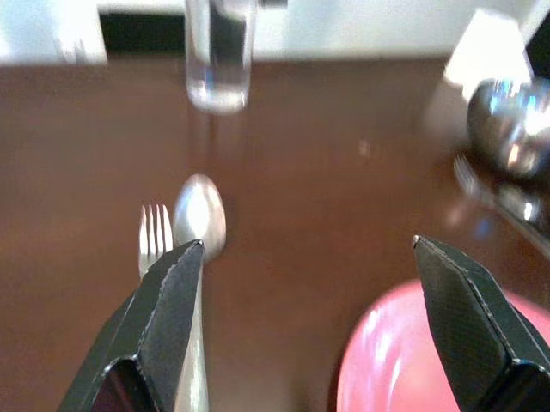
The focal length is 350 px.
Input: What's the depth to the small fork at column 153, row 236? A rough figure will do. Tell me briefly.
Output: Close to 268 millimetres.
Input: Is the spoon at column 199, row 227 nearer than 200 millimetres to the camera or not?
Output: No.
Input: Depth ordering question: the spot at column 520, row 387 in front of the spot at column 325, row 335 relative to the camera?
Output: Yes.
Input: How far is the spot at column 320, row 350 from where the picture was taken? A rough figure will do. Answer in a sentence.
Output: It's about 229 millimetres away.
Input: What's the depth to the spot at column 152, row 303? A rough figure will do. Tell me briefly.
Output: About 76 millimetres.
